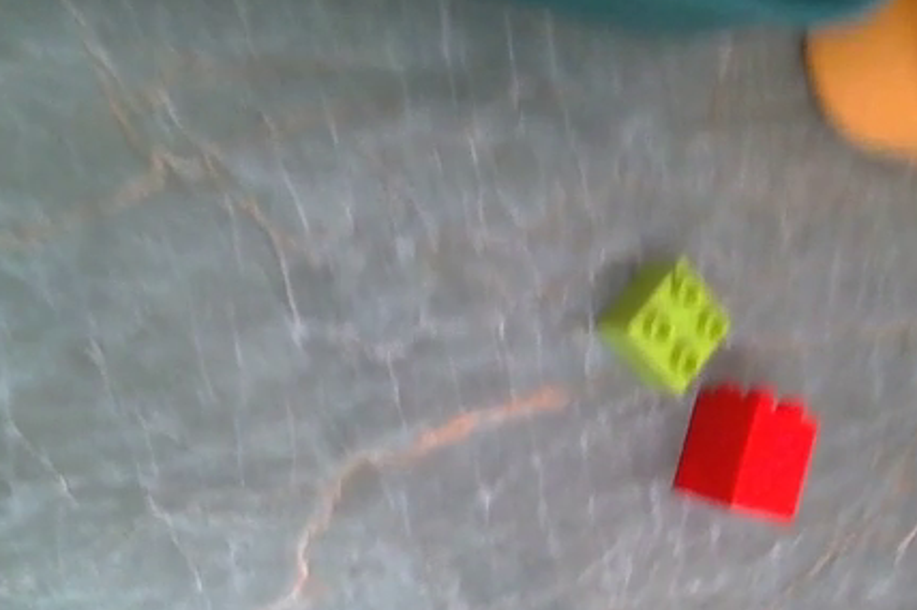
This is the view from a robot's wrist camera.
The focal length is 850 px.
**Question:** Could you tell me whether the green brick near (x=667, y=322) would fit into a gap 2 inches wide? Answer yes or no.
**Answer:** Yes.

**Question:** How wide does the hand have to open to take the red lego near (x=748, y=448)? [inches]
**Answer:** 1.7 inches.

